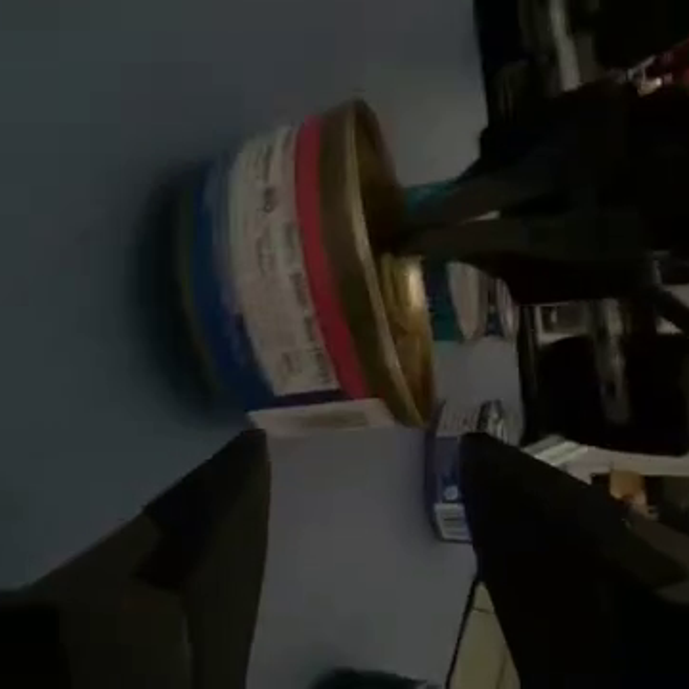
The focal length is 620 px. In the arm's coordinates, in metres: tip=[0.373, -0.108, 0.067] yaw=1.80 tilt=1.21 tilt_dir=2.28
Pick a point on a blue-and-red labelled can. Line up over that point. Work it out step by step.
Blue-and-red labelled can: pixel (272, 332)
Spot straight below the gripper: (88, 449)
Error right in the image ≈ 0.027 m
Error up in the image ≈ 0.028 m
Image right, in the arm's axes = (cos(yaw), sin(yaw)) = (cos(1.80), sin(1.80)) = (-0.227, 0.974)
Image up, in the arm's axes = (-sin(yaw), cos(yaw)) = (-0.974, -0.227)
Move = error right * image right + error up * image up = 0.027 * (-0.227, 0.974) + 0.028 * (-0.974, -0.227) = (-0.033, 0.020) m
New position = tip + move = (0.373, -0.108) + (-0.033, 0.020) = (0.340, -0.088) m
Length of the move = sqrt((-0.033)^2 + 0.020^2) = 0.039 m
Already lined up (within 0.02 m)? 0.039 >= 0.02, so no
